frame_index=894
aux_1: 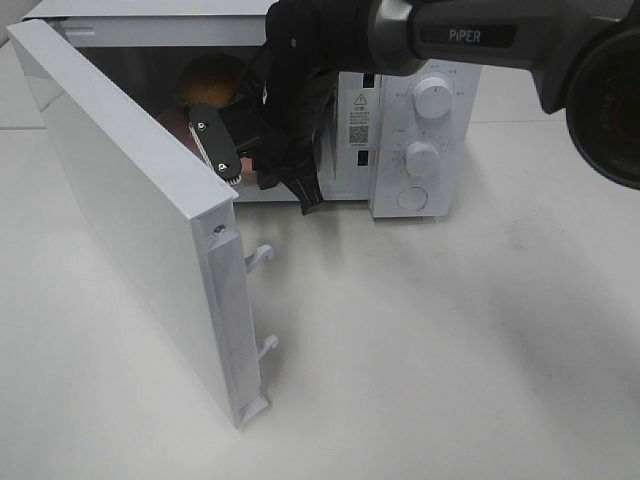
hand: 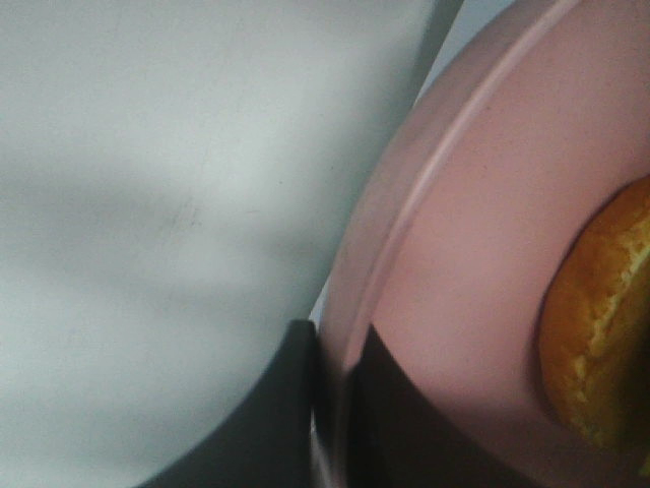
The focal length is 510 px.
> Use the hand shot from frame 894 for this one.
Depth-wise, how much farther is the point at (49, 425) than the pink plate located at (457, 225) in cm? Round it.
Subtracting the depth of the pink plate located at (457, 225) from that of the point at (49, 425) gives 5 cm.
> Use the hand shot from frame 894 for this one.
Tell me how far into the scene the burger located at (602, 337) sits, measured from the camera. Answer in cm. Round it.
Seen from the camera, the burger located at (602, 337) lies at a depth of 13 cm.
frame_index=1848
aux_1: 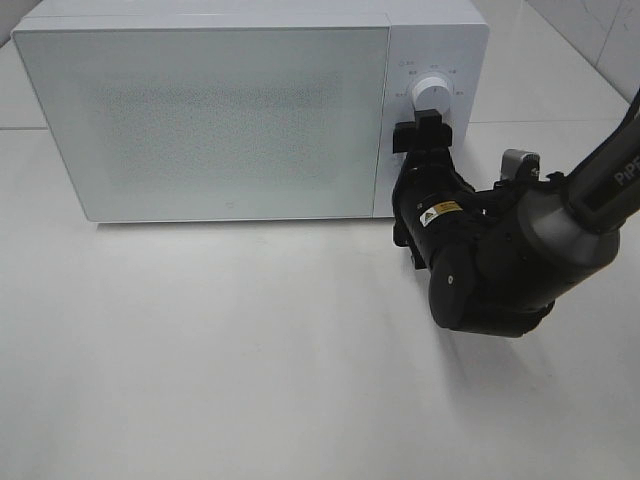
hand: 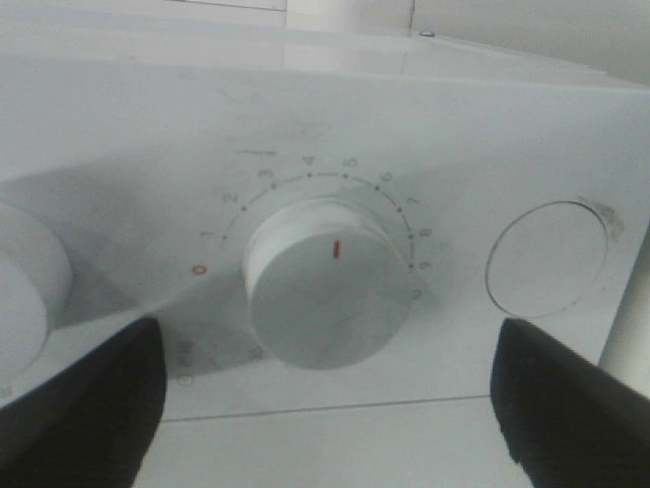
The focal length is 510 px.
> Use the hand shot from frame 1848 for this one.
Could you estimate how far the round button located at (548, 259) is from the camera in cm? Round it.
The estimated depth of the round button located at (548, 259) from the camera is 14 cm.
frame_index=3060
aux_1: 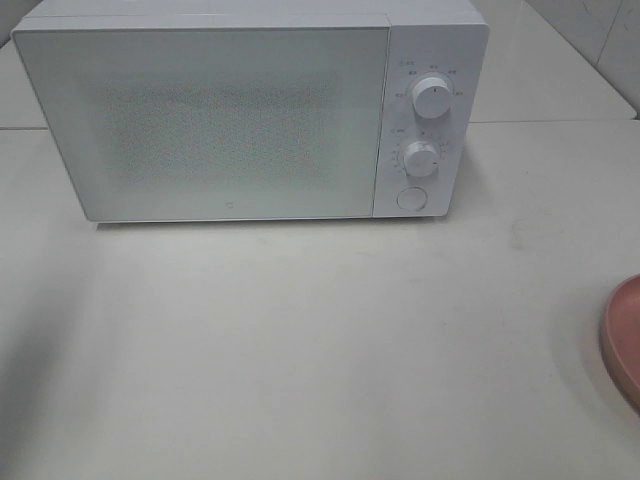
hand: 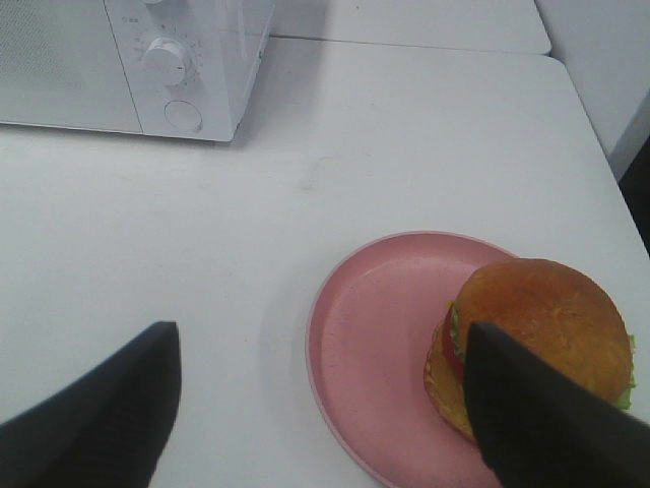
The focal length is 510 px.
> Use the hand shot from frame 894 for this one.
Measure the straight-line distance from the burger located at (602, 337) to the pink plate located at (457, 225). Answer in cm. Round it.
The vector from the burger located at (602, 337) to the pink plate located at (457, 225) has a length of 5 cm.
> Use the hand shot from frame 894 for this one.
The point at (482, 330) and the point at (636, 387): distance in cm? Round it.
The point at (482, 330) and the point at (636, 387) sit about 5 cm from each other.
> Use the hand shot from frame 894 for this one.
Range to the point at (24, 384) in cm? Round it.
The depth of the point at (24, 384) is 17 cm.
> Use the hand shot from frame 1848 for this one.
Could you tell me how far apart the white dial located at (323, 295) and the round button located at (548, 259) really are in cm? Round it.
The 3D distance between the white dial located at (323, 295) and the round button located at (548, 259) comes to 7 cm.
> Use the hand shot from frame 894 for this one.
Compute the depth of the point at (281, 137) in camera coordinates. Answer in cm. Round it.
From where the picture was taken, the point at (281, 137) is about 18 cm away.
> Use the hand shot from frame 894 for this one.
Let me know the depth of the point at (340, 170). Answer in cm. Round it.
As far as I can tell, the point at (340, 170) is 20 cm from the camera.
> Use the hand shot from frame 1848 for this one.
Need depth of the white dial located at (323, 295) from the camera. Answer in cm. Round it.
The camera sees the white dial located at (323, 295) at a depth of 11 cm.
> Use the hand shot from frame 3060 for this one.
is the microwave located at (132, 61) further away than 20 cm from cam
Yes.
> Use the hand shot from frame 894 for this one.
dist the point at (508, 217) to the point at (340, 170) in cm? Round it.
The estimated distance from the point at (340, 170) to the point at (508, 217) is 8 cm.
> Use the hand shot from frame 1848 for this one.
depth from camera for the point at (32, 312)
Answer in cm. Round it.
The estimated depth of the point at (32, 312) from the camera is 10 cm.
